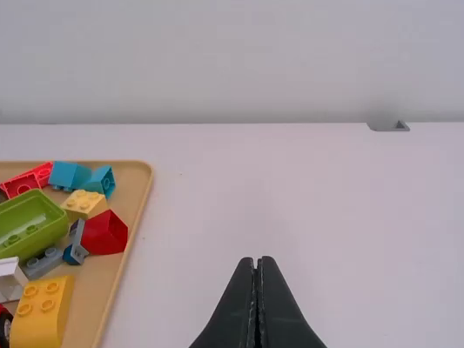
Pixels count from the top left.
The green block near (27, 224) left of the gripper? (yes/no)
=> Yes
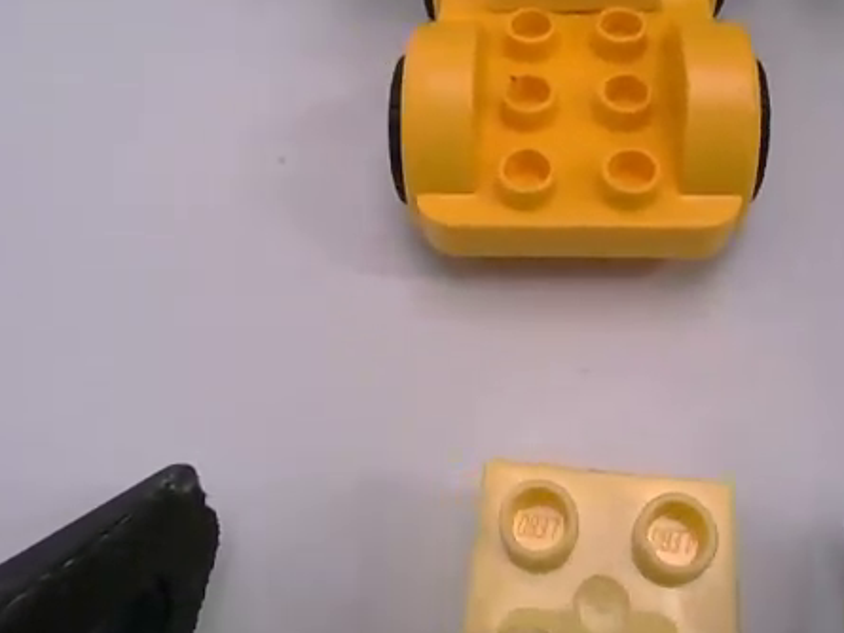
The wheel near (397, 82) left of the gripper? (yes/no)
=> Yes
